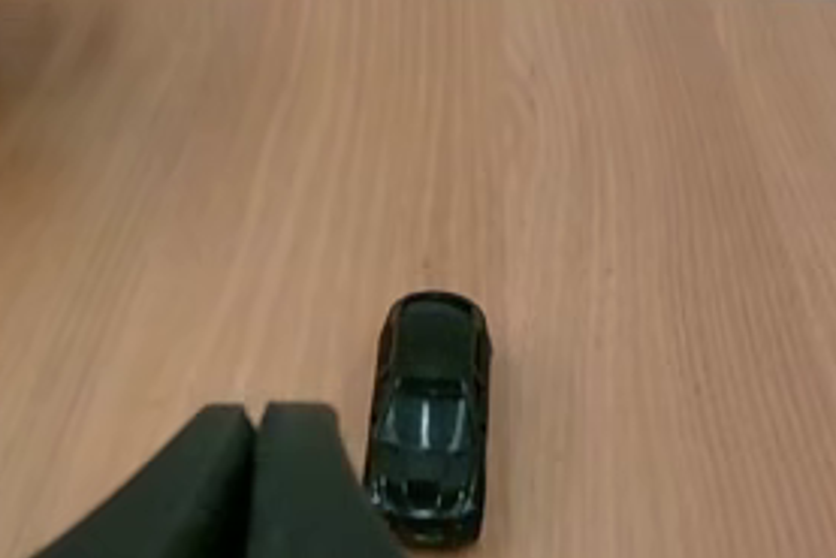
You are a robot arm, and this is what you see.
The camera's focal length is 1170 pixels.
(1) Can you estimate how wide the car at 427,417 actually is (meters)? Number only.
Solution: 0.026
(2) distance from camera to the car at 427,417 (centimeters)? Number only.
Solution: 26.0
